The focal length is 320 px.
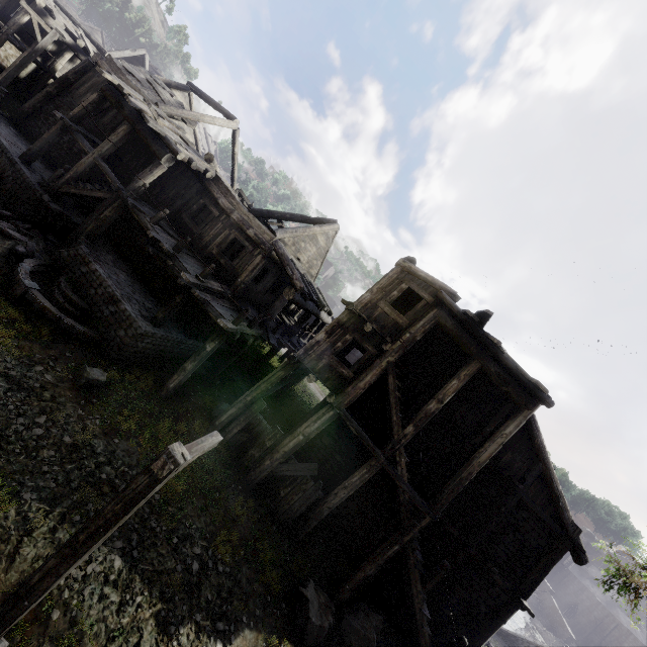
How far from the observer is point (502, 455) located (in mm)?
12922

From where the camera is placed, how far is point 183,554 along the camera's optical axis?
26.6 feet

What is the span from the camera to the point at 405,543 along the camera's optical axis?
10.8m

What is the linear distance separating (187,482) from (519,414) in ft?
35.9

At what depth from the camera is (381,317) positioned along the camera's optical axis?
12102 millimetres

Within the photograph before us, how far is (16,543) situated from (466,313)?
40.7 feet

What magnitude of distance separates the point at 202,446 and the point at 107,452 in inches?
219

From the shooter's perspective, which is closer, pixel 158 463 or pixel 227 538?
pixel 158 463

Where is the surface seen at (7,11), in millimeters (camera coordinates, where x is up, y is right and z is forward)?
(17956, -18188, 18625)

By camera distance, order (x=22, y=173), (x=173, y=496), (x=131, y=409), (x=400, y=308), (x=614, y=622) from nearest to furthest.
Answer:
(x=173, y=496), (x=131, y=409), (x=22, y=173), (x=400, y=308), (x=614, y=622)

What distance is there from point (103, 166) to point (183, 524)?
44.0 feet

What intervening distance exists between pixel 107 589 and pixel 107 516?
4.23 metres

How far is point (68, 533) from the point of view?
263 inches

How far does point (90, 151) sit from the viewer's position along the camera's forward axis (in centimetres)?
1314

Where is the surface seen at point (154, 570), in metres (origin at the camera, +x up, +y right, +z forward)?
(-5.64, -3.86, 7.38)

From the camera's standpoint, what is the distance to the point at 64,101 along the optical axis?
54.1 feet

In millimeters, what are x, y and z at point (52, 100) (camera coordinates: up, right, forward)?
(11499, -14002, 16688)

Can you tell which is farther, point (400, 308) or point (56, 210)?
point (400, 308)

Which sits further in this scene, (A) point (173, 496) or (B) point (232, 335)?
(B) point (232, 335)

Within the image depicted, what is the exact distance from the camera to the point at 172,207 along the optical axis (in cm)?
1467

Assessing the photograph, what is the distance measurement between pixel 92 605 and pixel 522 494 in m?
13.7

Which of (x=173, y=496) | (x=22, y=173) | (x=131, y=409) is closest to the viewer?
(x=173, y=496)

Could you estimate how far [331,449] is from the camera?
13.5 meters
